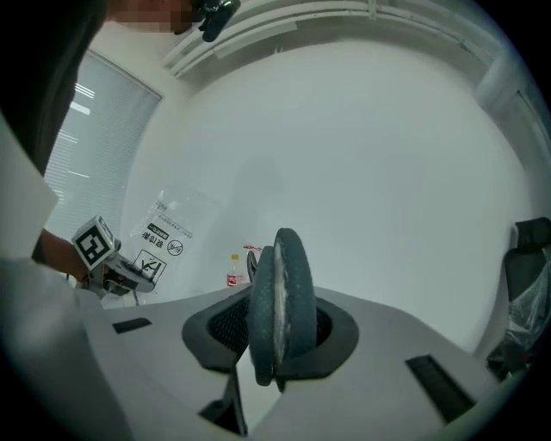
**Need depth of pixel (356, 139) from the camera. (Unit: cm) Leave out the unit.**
41.2

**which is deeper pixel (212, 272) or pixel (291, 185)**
pixel (212, 272)

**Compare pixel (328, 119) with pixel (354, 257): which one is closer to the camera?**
pixel (354, 257)

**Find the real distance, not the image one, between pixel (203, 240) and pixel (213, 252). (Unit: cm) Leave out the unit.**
8.4

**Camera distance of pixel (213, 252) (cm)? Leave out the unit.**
56.0

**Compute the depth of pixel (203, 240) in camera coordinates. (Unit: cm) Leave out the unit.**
58.5

